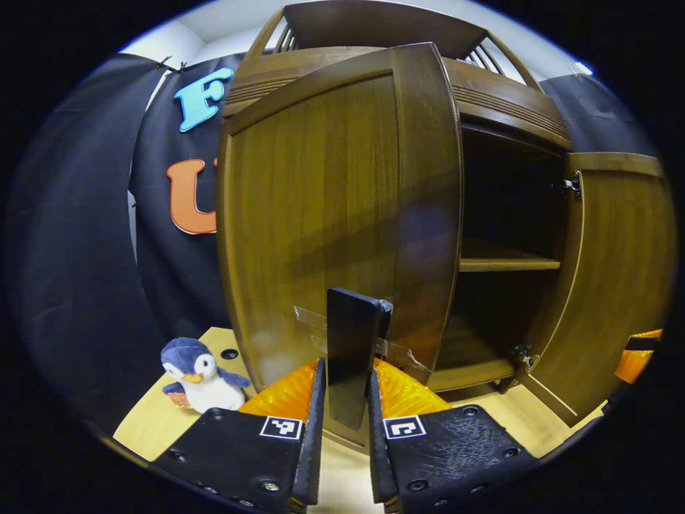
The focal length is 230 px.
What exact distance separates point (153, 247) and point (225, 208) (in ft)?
2.28

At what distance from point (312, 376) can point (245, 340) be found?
0.25 m

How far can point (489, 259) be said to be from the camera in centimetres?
28.4

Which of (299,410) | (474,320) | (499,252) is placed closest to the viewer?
(299,410)

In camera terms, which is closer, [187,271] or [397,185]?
[397,185]

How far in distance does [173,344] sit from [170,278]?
22.66 inches

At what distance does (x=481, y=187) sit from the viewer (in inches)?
18.84

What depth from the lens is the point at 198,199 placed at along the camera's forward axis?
653 millimetres

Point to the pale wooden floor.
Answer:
(158, 421)

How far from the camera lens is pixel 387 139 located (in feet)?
0.40

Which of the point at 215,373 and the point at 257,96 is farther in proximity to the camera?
the point at 215,373

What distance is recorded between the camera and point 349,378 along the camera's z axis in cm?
11.5

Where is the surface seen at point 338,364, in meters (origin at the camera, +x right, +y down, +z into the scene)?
(-0.003, 0.071, 0.119)

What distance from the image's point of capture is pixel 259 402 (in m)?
0.08

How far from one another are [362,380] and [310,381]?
0.097 ft

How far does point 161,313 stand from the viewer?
0.71m

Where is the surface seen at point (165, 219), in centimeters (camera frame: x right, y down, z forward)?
(-64.0, -15.6, 63.5)

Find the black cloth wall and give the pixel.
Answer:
(79, 285)

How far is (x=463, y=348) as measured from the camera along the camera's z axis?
460 mm
